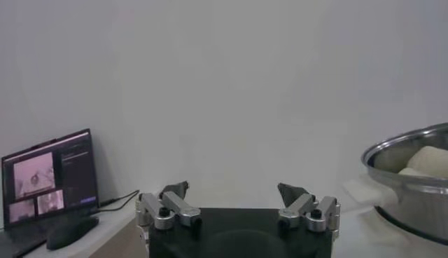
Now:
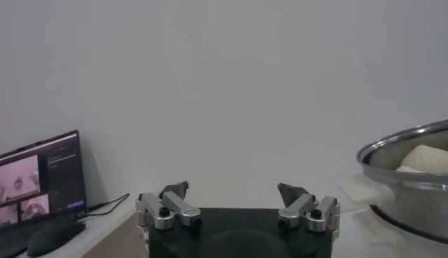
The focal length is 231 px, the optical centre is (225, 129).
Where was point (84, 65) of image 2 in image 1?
[95, 65]
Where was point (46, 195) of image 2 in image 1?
[61, 190]
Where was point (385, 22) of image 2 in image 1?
[394, 21]
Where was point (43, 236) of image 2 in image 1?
[60, 230]
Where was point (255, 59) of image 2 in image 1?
[262, 58]
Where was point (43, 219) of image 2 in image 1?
[58, 213]
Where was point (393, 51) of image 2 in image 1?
[401, 50]
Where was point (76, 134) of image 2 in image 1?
[88, 132]
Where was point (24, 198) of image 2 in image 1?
[41, 193]
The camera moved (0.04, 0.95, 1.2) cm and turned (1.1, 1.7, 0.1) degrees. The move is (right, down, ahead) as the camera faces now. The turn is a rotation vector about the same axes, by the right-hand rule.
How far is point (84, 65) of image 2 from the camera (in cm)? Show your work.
Match in image 1: (95, 65)
Lens distortion: small
Corrected for the turn = (95, 65) rotated by (-1.1, -1.7, -0.1) degrees = (86, 69)
Disparity in y = 69 - 65 = 4 px, too small to triangulate
Depth by eye ≈ 73.7 cm
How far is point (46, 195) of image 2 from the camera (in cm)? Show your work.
Match in image 1: (61, 190)
Lens distortion: small
Corrected for the turn = (61, 190) rotated by (-1.1, -1.7, -0.1) degrees = (50, 196)
Disparity in x = 50 - 46 = 4 px, too small to triangulate
Depth by eye ≈ 69.8 cm
